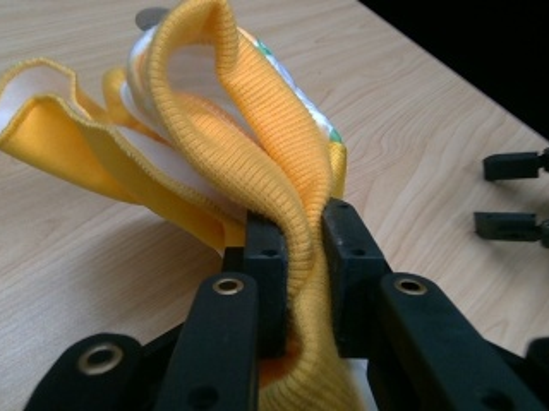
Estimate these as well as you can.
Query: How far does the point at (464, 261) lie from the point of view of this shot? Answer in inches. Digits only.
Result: 11.0
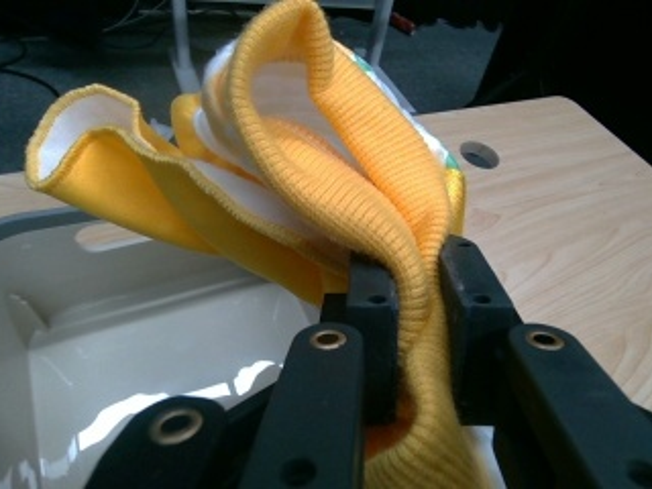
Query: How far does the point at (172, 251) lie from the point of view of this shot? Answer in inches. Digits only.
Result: 12.1
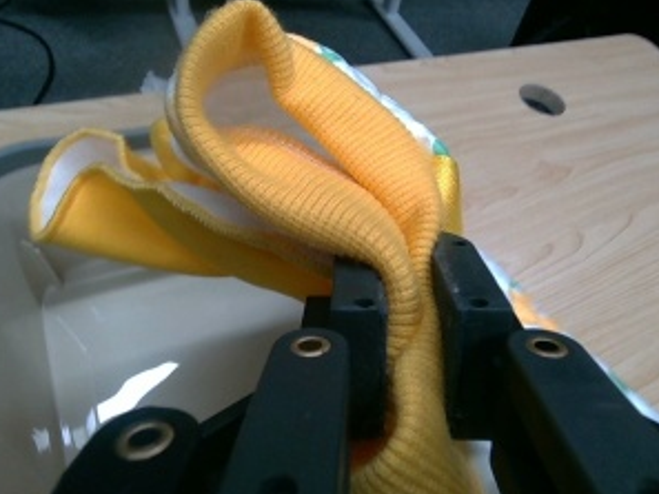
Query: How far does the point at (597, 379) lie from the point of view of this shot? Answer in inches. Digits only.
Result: 2.4
